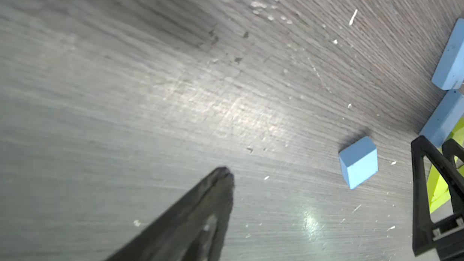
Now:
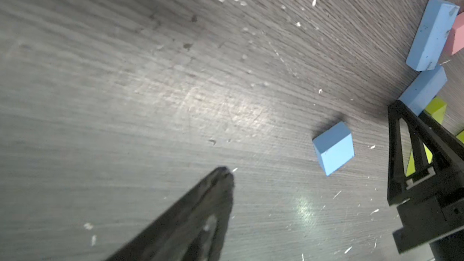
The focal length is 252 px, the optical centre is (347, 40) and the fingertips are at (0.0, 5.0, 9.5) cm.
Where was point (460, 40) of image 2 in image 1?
out of view
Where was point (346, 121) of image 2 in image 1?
[371, 136]
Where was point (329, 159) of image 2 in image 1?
[354, 174]
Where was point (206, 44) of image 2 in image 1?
[254, 58]
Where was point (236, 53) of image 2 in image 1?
[279, 68]
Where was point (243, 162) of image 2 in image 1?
[274, 171]
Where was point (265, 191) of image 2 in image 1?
[291, 200]
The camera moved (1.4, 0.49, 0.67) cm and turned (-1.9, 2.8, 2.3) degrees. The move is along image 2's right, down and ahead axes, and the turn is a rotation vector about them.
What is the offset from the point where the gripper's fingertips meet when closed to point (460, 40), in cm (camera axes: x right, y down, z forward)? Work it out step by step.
Match in image 1: out of view, so can't triangulate
Estimated depth ≈ 24.3 cm
Right of the camera = (x − centre x) × depth / focal length = (460 − 347) × 24.3 / 252 = 10.9 cm
Down from the camera = (y − centre y) × depth / focal length = (40 − 40) × 24.3 / 252 = 0.0 cm
From the fingertips = (right, down, depth) − fingertips = (10.9, 0.0, 24.3) − (0.0, 5.0, 9.5) = (10.9, -5.0, 14.8) cm
Between the fingers? no
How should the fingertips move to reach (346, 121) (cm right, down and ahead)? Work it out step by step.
Match in image 1: (371, 136)
Lens distortion: small
With the camera's turn undone = (371, 136) rotated by (1.9, -2.8, -2.3) degrees = (362, 125)
Disparity in x = 362 − 346 = 16 px
Pixels from centre = 362 − 347 = 15 px
Depth = (focal length × move right − pixels from centre × move ahead) / disparity = (252 × 1.4 − 15 × 0.67) / 16 = (352.8 − 10.05) / 16 = 342.75 / 16 = 21.4 cm
Right of the camera ≈ -0.1 cm
Down from the camera ≈ 6.4 cm
From the fingertips = (right, down, depth) − fingertips = (-0.1, 6.4, 21.4) − (0.0, 5.0, 9.5) = (-0.1, 1.4, 11.9) cm
Between the fingers? no
